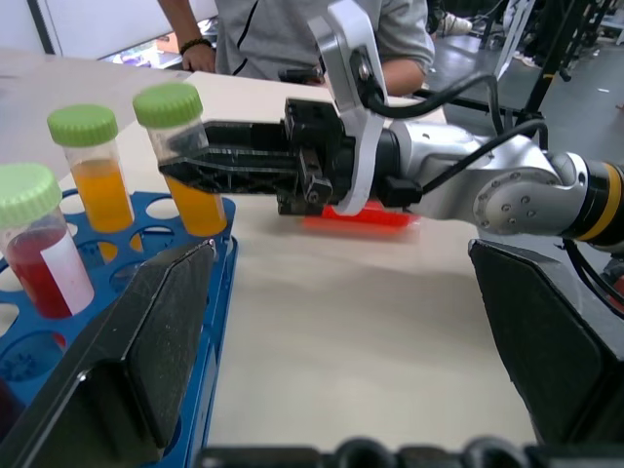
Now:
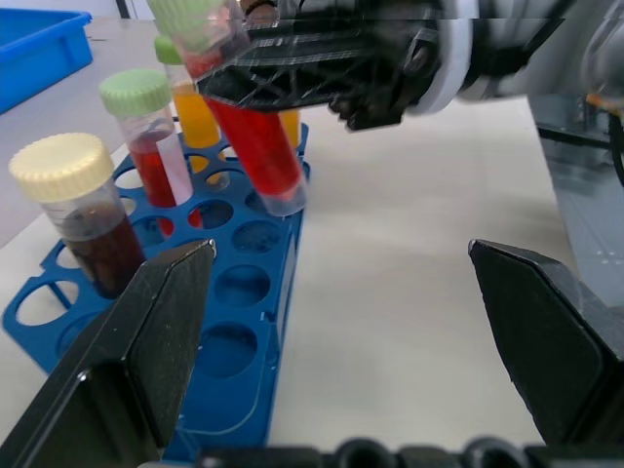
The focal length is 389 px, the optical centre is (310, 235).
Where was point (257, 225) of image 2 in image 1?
hidden
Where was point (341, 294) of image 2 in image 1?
[270, 406]
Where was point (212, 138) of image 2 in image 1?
[123, 221]
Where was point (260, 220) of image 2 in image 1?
hidden
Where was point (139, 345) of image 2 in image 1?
on the gripper
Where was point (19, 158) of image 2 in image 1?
out of view
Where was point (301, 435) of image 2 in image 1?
out of view
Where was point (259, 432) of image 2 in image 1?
out of view
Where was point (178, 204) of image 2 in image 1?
[75, 311]
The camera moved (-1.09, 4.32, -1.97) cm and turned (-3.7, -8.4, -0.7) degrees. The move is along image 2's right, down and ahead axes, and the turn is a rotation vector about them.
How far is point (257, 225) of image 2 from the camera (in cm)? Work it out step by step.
Match in image 1: hidden, so can't triangulate
Estimated depth: about 22.7 cm
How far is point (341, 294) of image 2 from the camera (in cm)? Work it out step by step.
Match in image 1: (270, 406)
Lens distortion: small
With the camera's turn undone = (270, 406) rotated by (3.7, 8.4, 0.7) degrees = (326, 376)
Parallax in y = 376 - 294 = 82 px
Pixels from centre = 376 - 235 = 141 px
Depth = (focal length * move down - pixels from centre * move ahead) / parallax = (389 * 4.32 - 141 * (-1.97)) / 82 = (1680.48 - (-277.77)) / 82 = 1958.25 / 82 = 23.9 cm
